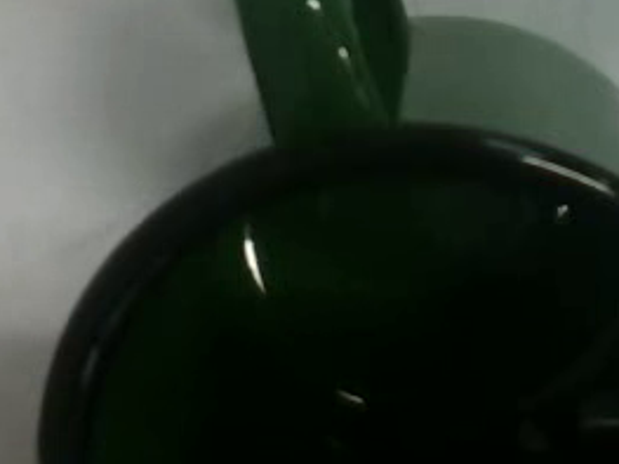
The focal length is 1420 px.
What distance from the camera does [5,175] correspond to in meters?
0.265

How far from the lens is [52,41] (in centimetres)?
25.7

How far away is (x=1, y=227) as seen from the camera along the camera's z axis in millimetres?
268

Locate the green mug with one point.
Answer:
(434, 326)

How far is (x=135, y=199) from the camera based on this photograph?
0.264m

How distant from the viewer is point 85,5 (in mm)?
255

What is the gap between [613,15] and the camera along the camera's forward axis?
242 millimetres

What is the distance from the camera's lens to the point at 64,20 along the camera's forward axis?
0.839ft

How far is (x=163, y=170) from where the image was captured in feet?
0.859
